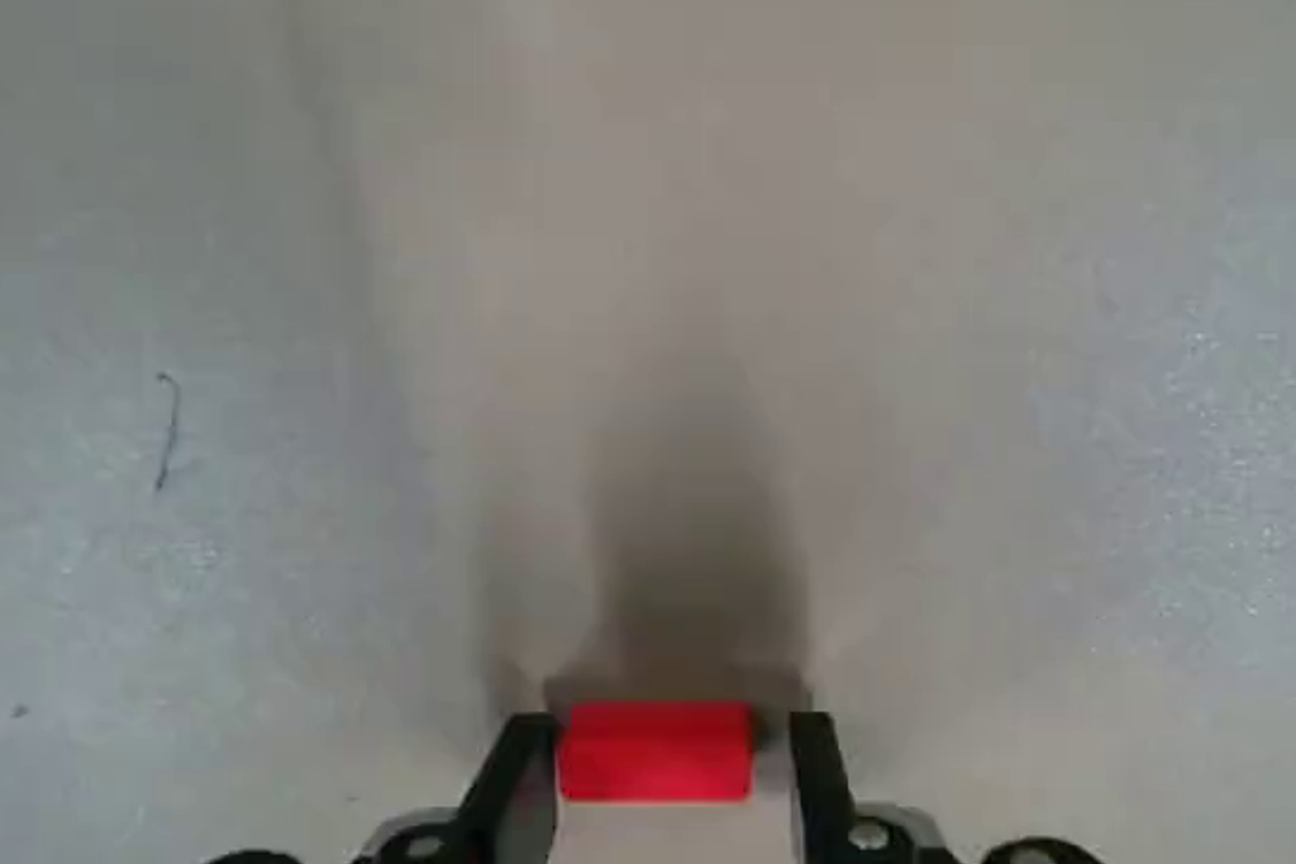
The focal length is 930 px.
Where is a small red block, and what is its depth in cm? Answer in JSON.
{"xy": [625, 753], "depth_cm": 14.9}
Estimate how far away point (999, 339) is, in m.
0.142
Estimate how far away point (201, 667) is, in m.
0.159
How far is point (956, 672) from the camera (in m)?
0.155
